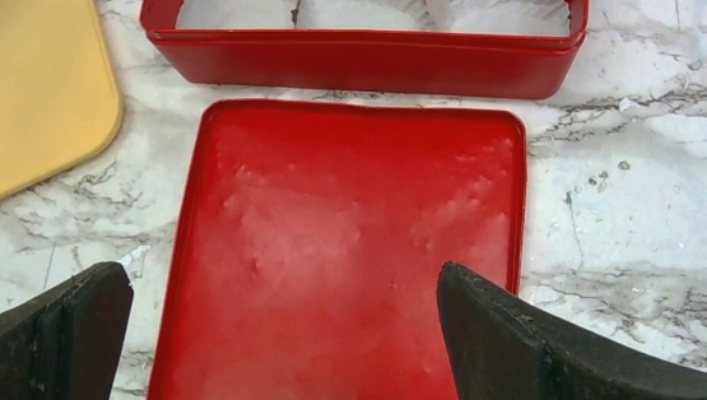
Between the surface at (78,173) and the surface at (568,228), the one that comes first in depth is the surface at (568,228).
The distance between the lens and the surface at (172,33) is 31.7 cm.
The surface at (665,269) and the surface at (479,128) are 12.4 cm apart.
The camera is separated from the surface at (479,128) by 33.7 cm.
